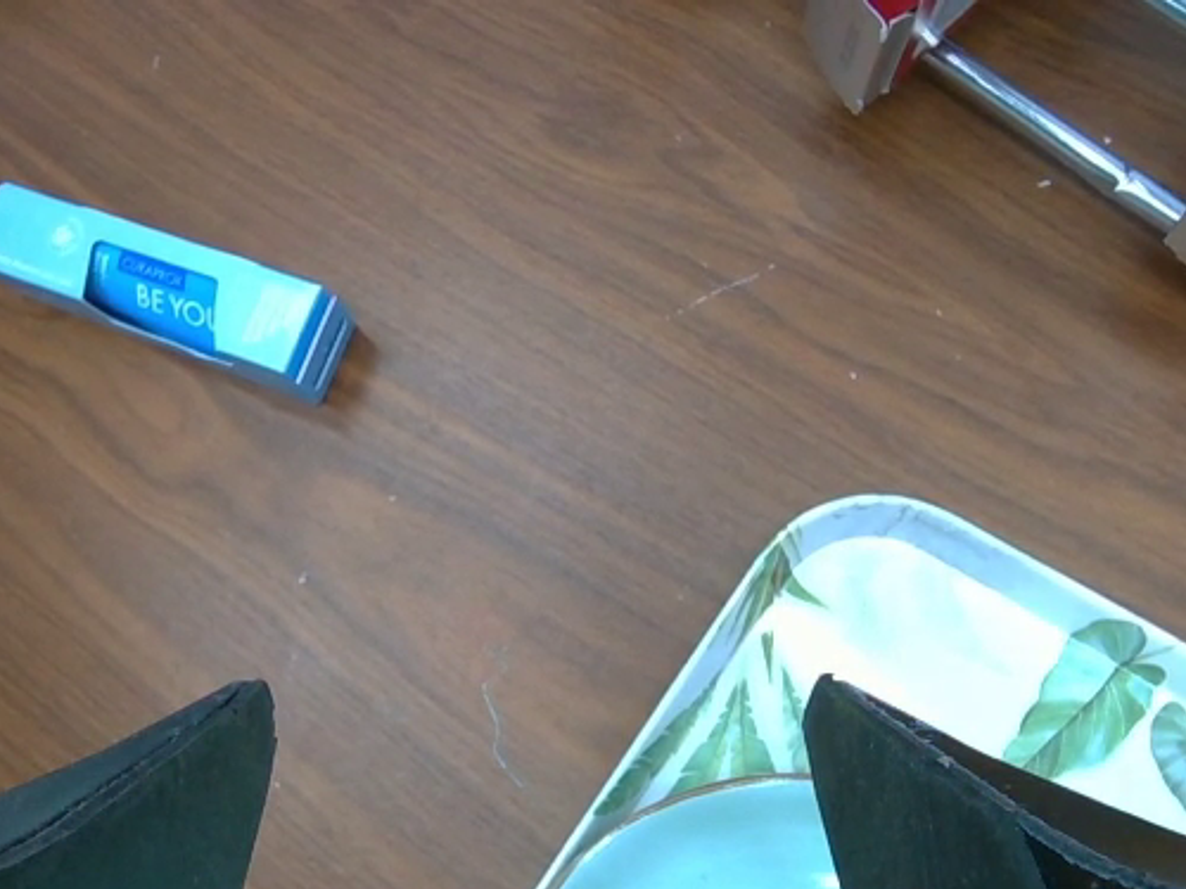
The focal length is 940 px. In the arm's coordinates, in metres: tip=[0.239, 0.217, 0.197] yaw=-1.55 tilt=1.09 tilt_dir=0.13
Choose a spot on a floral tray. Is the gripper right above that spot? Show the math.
Floral tray: pixel (888, 593)
Where the gripper would land: (639, 738)
Error right in the picture ≈ 0.083 m
Error up in the picture ≈ 0.049 m
Picture right, in the arm's axes = (cos(yaw), sin(yaw)) = (cos(-1.55), sin(-1.55)) = (0.021, -1.000)
Picture up, in the arm's axes = (-sin(yaw), cos(yaw)) = (1.000, 0.021)
Move = error right × picture right + error up × picture up = 0.083 × (0.021, -1.000) + 0.049 × (1.000, 0.021) = (0.051, -0.082) m
New position = tip + move = (0.239, 0.217) + (0.051, -0.082) = (0.290, 0.135) m
Length of the move = √(0.051² + (-0.082)²) = 0.097 m
Lined up (within 0.02 m)? 0.097 ≥ 0.02, so no
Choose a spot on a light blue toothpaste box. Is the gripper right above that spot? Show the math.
Light blue toothpaste box: pixel (219, 307)
Where the gripper would land: (639, 738)
Error right in the picture ≈ -0.155 m
Error up in the picture ≈ 0.161 m
Picture right, in the arm's axes = (cos(yaw), sin(yaw)) = (cos(-1.55), sin(-1.55)) = (0.021, -1.000)
Picture up, in the arm's axes = (-sin(yaw), cos(yaw)) = (1.000, 0.021)
Move = error right × picture right + error up × picture up = -0.155 × (0.021, -1.000) + 0.161 × (1.000, 0.021) = (0.158, 0.158) m
New position = tip + move = (0.239, 0.217) + (0.158, 0.158) = (0.397, 0.375) m
Length of the move = √(0.158² + 0.158²) = 0.223 m
Lined up (within 0.02 m)? 0.223 ≥ 0.02, so no
